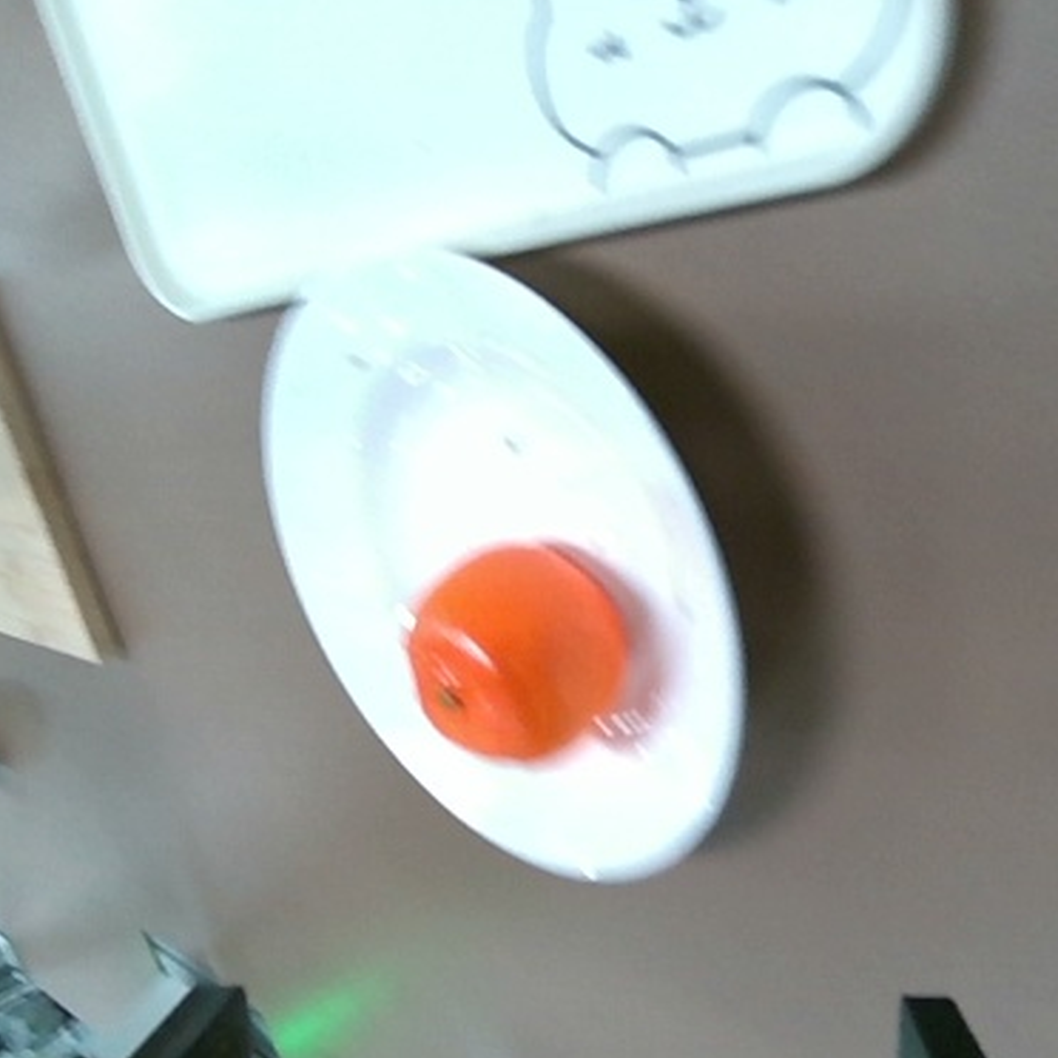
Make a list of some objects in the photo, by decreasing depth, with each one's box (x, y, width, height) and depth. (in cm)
- white plate: [264, 253, 481, 629]; 38.1 cm
- orange tomato: [407, 546, 222, 216]; 33.7 cm

